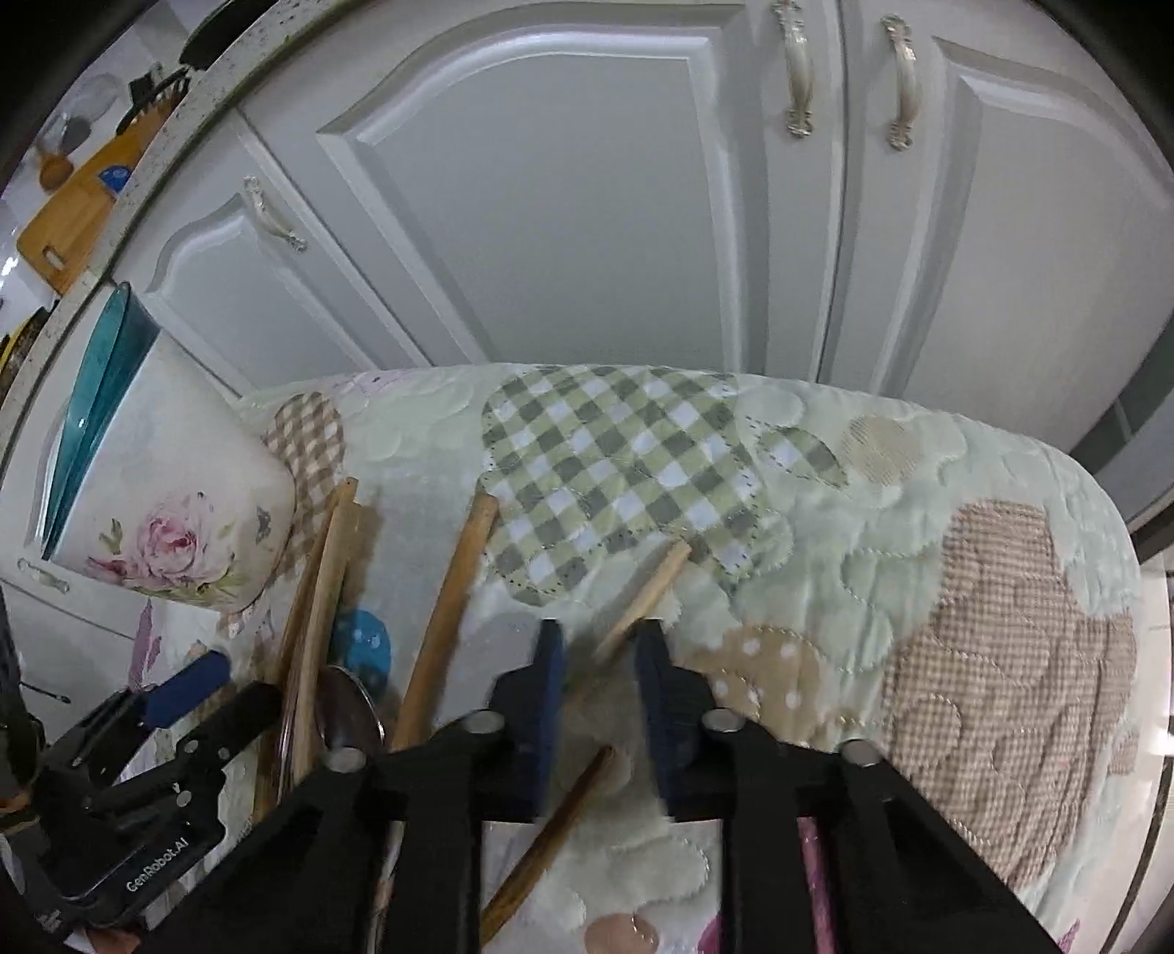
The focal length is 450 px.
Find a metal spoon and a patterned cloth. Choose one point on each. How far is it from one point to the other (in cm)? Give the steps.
Metal spoon: pixel (344, 710), depth ≈ 12.5 cm
Patterned cloth: pixel (601, 459), depth ≈ 15.1 cm
Difference across the image ≈ 12.0 cm
Depth difference = 15.1 − 12.5 = 2.6 cm
Total distance = √(difference across the image² + depth difference²) = √(12.0² + 2.6²) = 12.3 cm
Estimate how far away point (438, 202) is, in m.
0.290
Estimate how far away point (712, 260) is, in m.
0.317
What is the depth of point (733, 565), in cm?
12.6
